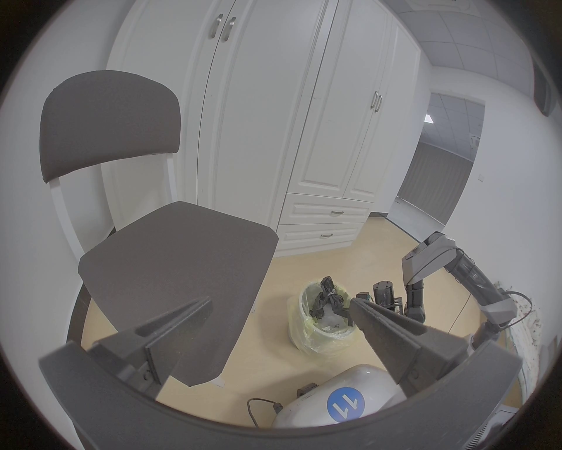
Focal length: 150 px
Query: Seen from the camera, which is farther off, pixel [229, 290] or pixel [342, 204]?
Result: pixel [342, 204]
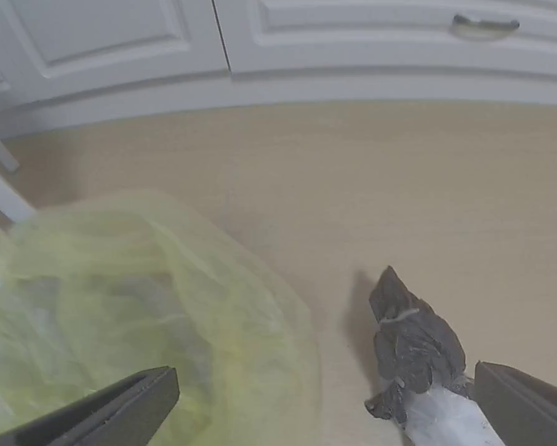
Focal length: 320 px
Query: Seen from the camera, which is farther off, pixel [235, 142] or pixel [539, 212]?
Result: pixel [235, 142]
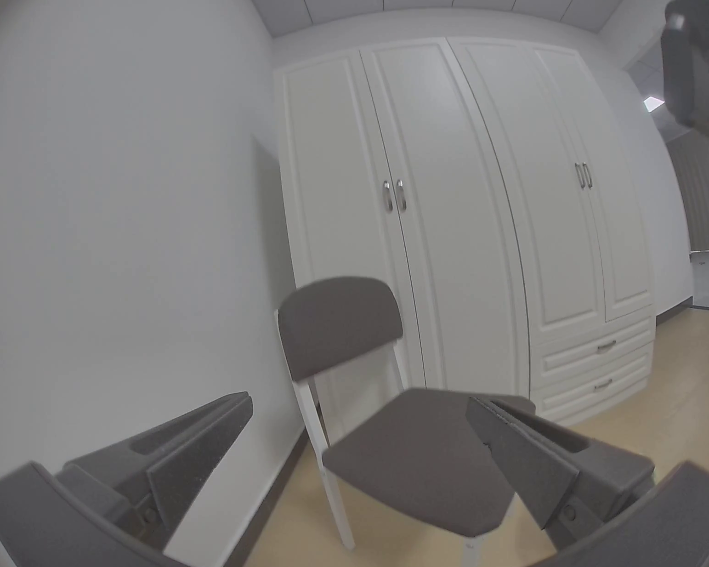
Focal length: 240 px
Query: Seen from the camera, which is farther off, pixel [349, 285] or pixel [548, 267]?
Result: pixel [548, 267]
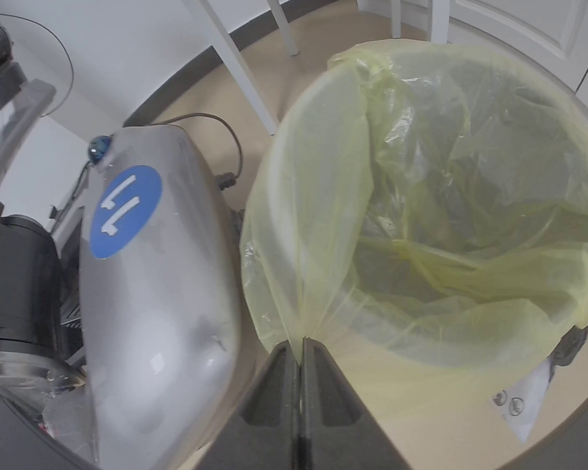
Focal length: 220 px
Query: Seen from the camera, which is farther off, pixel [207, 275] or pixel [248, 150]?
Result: pixel [248, 150]
